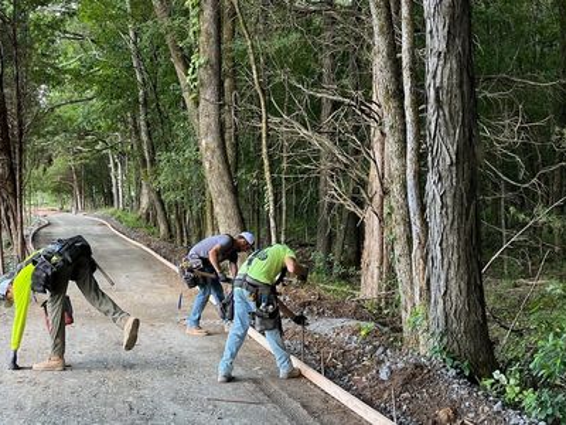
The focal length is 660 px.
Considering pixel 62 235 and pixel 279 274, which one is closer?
pixel 279 274

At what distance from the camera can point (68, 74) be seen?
22.2 meters

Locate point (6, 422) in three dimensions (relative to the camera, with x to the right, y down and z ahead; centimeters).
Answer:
(-244, 185, 575)

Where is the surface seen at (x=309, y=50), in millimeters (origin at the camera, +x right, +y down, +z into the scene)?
(622, -3867, 15812)

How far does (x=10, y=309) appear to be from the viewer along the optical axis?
444 inches

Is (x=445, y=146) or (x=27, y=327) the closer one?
(x=445, y=146)

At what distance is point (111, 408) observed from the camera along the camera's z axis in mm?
6144

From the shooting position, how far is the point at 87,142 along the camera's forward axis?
35.9 meters

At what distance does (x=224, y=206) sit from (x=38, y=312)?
405 cm

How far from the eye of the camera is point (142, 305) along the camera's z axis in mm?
11640

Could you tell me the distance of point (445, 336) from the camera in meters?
6.58

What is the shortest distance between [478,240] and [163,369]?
12.3 feet

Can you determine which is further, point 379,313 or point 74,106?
point 74,106

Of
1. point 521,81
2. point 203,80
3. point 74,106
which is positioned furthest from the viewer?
point 74,106

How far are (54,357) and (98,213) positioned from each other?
47.7 meters

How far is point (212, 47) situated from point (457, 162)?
7.79 m

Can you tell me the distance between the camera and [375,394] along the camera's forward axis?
655 cm

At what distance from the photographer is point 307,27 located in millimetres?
14097

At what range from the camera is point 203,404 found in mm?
6306

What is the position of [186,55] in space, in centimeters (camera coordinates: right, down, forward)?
(-267, -430, 1809)

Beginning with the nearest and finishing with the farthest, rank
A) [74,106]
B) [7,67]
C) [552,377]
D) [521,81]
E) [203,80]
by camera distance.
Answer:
[552,377]
[521,81]
[203,80]
[7,67]
[74,106]

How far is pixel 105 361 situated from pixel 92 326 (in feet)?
6.90

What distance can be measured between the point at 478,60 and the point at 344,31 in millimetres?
5545
